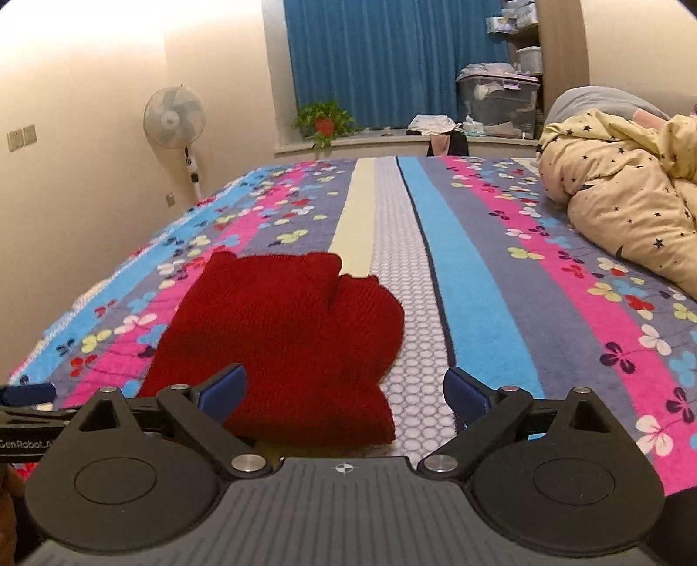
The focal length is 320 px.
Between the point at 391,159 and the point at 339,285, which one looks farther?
the point at 391,159

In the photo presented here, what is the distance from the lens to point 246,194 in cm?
119.1

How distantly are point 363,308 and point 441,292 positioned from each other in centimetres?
17.8

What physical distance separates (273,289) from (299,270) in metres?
0.06

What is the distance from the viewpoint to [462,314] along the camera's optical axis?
44.0 cm

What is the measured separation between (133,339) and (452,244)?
2.061ft

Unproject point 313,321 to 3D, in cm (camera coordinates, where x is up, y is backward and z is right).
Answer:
(-2.9, -31.6, -3.0)

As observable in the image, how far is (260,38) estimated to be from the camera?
5.332 feet

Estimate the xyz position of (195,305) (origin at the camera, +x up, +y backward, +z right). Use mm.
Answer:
(-16, -348, -171)

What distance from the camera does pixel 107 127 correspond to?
4.399ft

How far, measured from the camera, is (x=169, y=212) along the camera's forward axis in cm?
202.3

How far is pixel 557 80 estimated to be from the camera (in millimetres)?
1508

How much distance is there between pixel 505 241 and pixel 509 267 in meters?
0.13

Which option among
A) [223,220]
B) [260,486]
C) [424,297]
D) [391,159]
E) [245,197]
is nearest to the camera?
[260,486]

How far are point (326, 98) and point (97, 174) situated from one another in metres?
1.87

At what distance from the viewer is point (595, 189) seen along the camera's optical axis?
567 millimetres

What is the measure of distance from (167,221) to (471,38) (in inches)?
110.80

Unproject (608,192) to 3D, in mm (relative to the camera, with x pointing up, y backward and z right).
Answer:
(224, -532, 596)

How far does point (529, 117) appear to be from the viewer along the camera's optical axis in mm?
1779

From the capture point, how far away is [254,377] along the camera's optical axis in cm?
27.6

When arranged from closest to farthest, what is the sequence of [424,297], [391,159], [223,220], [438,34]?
[424,297], [223,220], [391,159], [438,34]

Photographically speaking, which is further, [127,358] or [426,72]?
[426,72]
